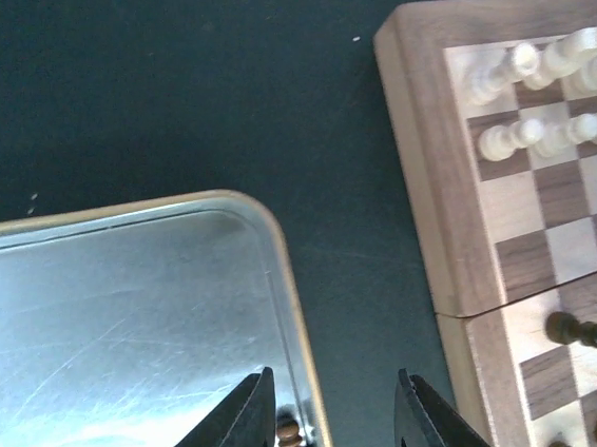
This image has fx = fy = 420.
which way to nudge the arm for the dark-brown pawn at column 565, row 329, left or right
right
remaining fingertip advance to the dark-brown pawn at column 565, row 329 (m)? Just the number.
0.09
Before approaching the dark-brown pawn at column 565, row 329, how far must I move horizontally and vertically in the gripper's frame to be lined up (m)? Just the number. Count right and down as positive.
[0.11, 0.04]
